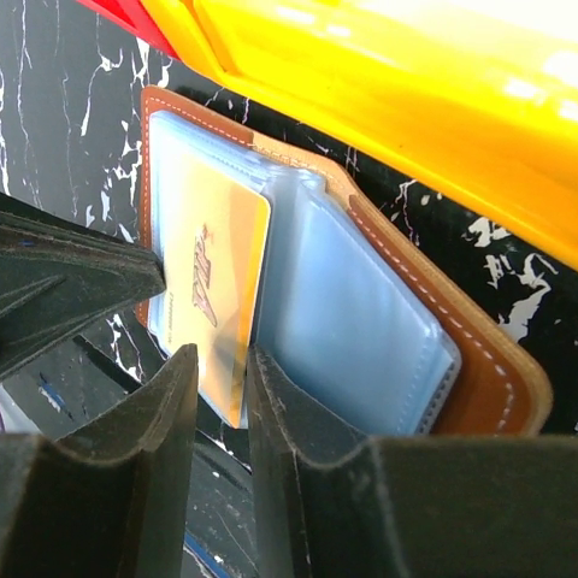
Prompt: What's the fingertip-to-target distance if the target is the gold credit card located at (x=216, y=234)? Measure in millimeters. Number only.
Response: 38

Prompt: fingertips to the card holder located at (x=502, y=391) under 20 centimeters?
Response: Yes

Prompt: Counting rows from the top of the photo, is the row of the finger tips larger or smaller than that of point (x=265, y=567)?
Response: Smaller

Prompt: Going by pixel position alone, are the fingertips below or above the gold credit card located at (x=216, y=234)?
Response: Below

